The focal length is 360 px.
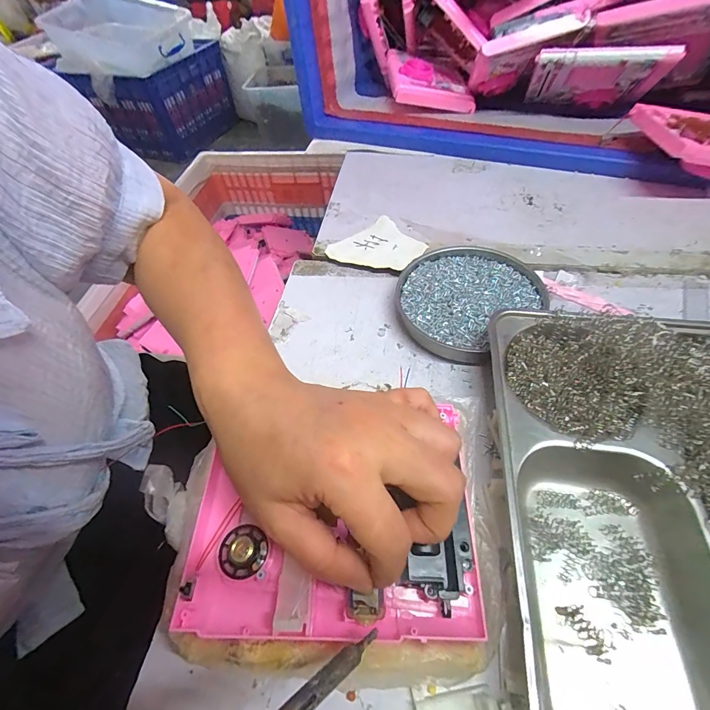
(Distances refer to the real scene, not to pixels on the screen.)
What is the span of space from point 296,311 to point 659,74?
568 millimetres

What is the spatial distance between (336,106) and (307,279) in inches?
15.53

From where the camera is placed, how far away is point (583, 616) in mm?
212

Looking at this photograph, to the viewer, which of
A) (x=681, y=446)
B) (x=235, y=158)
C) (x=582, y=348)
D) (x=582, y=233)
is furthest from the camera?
(x=235, y=158)

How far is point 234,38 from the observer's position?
2161 mm

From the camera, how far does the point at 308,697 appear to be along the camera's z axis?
142 millimetres

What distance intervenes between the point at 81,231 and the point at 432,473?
0.842 ft

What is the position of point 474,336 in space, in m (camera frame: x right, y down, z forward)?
(0.109, -0.017, 0.333)

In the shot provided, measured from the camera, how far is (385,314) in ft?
1.215

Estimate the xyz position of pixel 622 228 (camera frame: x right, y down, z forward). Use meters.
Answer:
(0.298, -0.141, 0.406)

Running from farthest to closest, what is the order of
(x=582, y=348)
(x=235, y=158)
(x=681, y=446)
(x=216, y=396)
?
(x=235, y=158) → (x=582, y=348) → (x=681, y=446) → (x=216, y=396)

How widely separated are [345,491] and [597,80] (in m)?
0.648

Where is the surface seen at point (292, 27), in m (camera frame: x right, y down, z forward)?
(-0.090, -0.466, 0.520)

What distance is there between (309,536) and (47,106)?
28.1cm

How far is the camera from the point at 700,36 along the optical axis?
0.449 m

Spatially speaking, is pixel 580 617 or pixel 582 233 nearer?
pixel 580 617

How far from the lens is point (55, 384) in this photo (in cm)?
21.9

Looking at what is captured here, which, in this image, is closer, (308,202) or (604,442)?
(604,442)

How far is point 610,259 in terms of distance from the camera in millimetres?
385

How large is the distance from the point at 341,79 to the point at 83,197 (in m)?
0.566

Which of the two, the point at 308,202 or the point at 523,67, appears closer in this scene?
the point at 523,67

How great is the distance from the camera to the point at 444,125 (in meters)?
0.579

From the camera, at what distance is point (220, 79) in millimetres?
2181
